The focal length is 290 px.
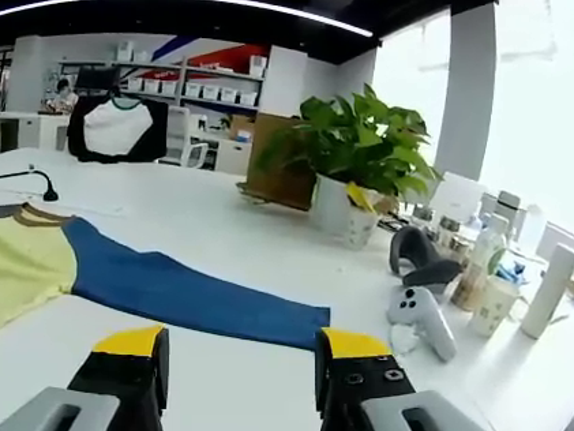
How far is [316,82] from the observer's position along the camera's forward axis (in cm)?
491.5

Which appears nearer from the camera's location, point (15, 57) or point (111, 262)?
point (111, 262)

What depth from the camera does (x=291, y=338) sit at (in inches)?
11.96

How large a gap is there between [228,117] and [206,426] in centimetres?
337.0

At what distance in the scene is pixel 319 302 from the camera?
395 mm

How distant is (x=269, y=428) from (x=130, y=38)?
238.17 inches

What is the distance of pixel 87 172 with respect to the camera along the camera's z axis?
719 millimetres

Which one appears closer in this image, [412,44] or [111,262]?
[111,262]

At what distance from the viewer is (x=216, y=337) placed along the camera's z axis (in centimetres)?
27.9

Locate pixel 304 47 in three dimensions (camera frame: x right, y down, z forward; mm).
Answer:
(425, -3073, 4656)

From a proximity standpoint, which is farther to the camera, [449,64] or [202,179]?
[449,64]

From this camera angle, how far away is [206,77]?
14.916 feet

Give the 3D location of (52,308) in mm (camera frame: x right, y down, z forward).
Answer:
(-247, 108, 222)

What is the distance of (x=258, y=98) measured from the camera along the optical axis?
4754 mm

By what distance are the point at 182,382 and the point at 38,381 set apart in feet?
0.425

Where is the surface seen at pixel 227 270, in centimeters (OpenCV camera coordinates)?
(-8.8, 8.3, 41.8)

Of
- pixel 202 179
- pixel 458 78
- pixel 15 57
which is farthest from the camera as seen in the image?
pixel 15 57

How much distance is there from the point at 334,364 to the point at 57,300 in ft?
1.028

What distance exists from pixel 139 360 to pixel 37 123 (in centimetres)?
368.7

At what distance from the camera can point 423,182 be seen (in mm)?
668

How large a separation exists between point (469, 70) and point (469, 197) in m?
1.839

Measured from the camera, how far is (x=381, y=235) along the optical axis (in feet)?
2.533

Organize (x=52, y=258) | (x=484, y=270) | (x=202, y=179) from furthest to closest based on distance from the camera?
(x=202, y=179), (x=484, y=270), (x=52, y=258)
